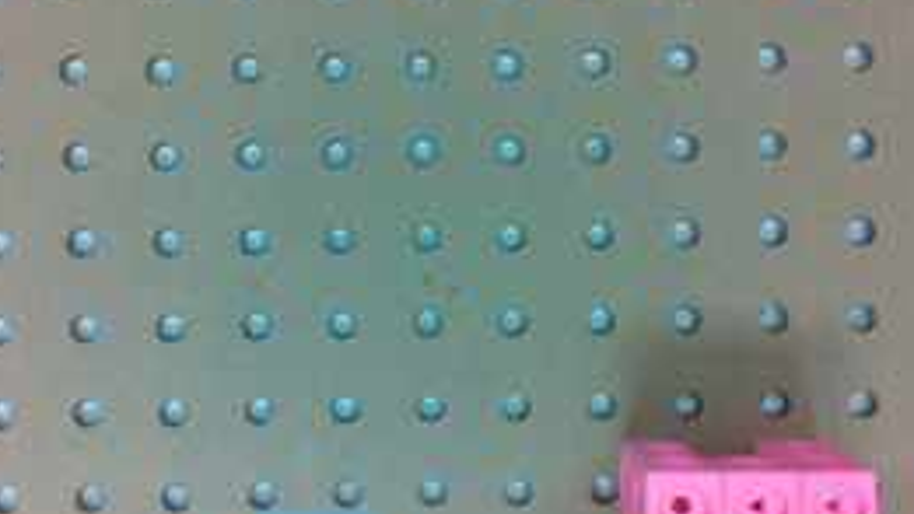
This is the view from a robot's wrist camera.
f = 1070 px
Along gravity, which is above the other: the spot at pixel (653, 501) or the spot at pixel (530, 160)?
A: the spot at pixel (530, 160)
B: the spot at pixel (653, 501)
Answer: B
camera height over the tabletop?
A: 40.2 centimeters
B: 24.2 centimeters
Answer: A
